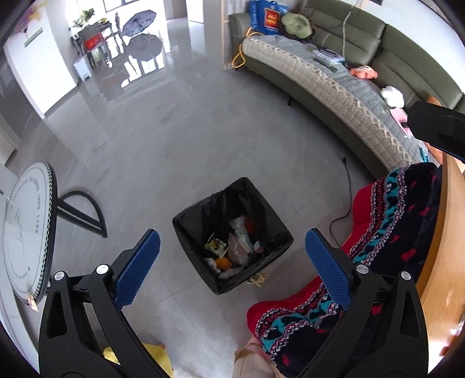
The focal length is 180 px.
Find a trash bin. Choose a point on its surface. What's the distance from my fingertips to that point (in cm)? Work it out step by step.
Where the fingertips would meet: at (233, 232), depth: about 13.1 cm
Trash bin: at (210, 215), depth: about 69.1 cm
Forward = object depth - fingertip depth = 69.1 - 13.1 = 56.0 cm
Right of the fingertips: about -9.0 cm
Down from the fingertips: about 8.2 cm
Distance = sqrt(forward^2 + right^2 + down^2) = sqrt(56.0^2 + (-9.0)^2 + 8.2^2) = 57.3 cm
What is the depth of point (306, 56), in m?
0.86
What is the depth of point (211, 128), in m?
1.12
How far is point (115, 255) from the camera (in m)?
0.74
